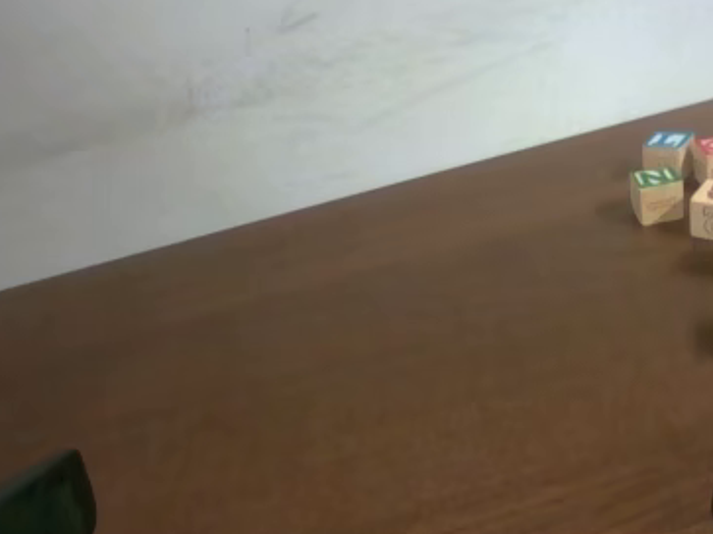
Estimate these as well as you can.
I'm trying to tell which is farther from the camera, pixel (501, 317) or pixel (167, 118).
pixel (167, 118)
Determine whether pixel (12, 434) is positioned farther from the camera than pixel (462, 197). Reply YES or NO.
NO
farther from camera: pixel (649, 65) or pixel (670, 226)?
pixel (649, 65)
What is the distance between pixel (501, 317) and pixel (649, 65), measured point to point (mm)?
335
How far into the scene is pixel (8, 309), counting from the camera (mm)?
632
Kindly provide the distance between pixel (12, 434) and pixel (462, 197). I need it in mm.
387
Based on this photo, what's the distance between pixel (8, 309) and pixel (670, 226) (mm)?
589
